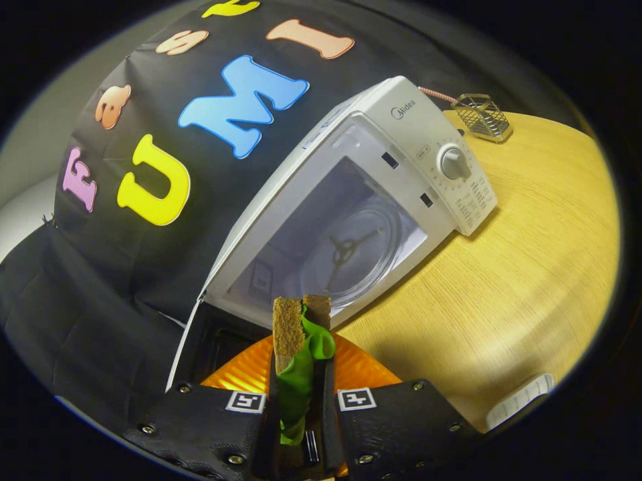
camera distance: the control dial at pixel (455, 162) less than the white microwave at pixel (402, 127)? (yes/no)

No.

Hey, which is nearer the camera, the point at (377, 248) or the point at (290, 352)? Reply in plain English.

I'd say the point at (290, 352).

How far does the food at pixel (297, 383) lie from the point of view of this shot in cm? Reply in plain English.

8.3 cm.

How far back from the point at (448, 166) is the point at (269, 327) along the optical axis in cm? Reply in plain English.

My estimate is 8.9 cm.

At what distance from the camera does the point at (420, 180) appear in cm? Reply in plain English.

It's about 21.8 cm away.

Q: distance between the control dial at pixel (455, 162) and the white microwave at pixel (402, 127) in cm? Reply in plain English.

Around 7.8 cm, point to point.

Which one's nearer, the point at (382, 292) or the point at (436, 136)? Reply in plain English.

the point at (436, 136)

